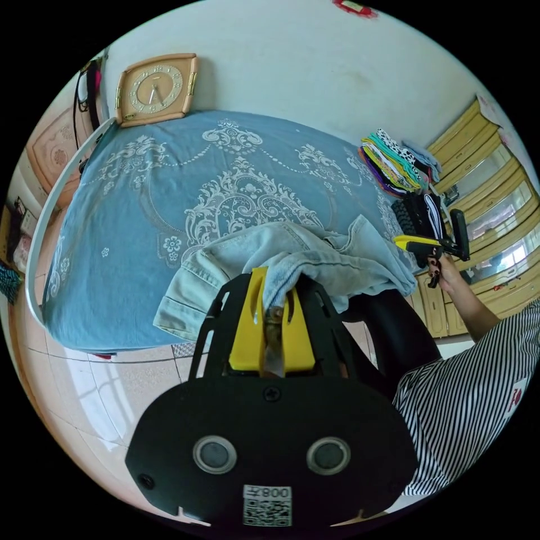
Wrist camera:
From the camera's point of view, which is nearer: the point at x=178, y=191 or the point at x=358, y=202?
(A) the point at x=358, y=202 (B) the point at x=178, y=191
B
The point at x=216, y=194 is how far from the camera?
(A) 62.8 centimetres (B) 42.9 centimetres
B
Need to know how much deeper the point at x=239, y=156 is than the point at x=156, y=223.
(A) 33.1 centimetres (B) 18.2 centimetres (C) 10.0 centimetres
B
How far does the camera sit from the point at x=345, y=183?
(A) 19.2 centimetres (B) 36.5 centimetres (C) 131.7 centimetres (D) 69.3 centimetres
D
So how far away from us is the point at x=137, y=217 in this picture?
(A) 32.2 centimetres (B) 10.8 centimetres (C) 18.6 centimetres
A
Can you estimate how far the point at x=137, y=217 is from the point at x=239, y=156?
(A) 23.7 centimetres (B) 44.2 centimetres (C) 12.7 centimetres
B
